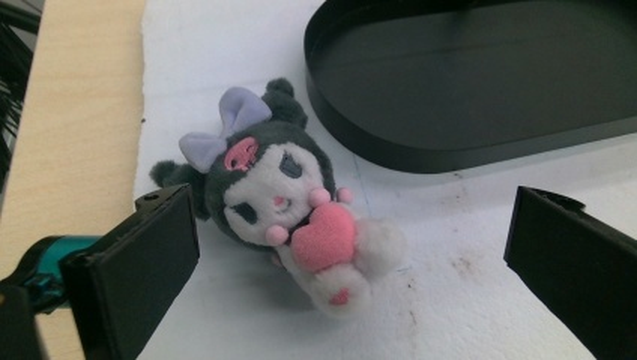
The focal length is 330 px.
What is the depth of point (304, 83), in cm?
23.1
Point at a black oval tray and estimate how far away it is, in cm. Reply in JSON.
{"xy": [454, 86], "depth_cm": 23.1}
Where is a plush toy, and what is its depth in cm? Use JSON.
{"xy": [257, 168], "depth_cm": 14.2}
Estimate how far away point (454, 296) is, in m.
0.174
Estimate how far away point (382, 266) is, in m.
0.130
